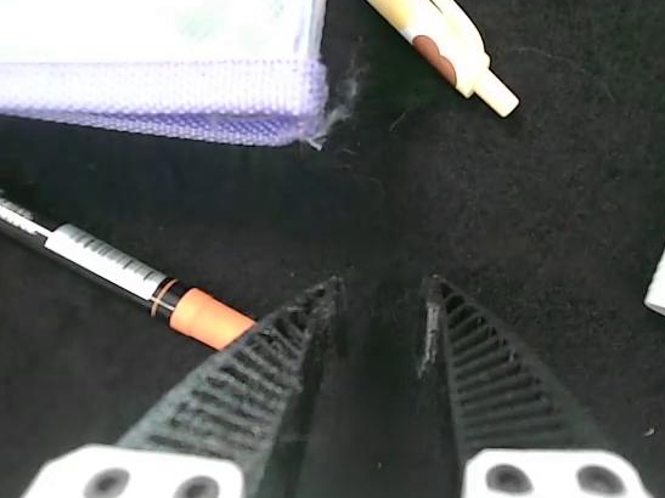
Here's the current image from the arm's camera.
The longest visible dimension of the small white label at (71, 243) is 0.03 metres.
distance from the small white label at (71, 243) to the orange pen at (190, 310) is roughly 0.03 metres
